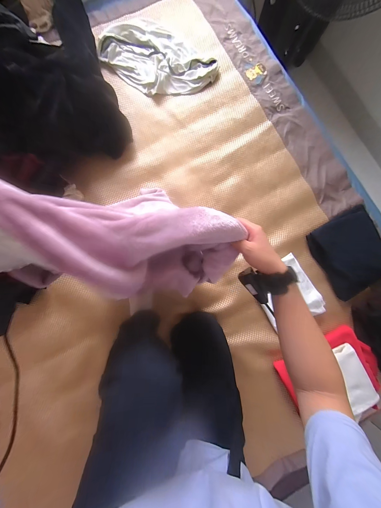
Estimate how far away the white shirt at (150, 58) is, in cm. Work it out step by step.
Opposite edges: (103, 30), (201, 90)
True size: about 39.9 cm
Size in the image = sqrt((201 - 103)^2 + (90 - 30)^2) = 115 px
Focal length: about 190 px
Depth = focal length * true size / size in the image = 190 * 39.9 / 115 = 65.9 cm
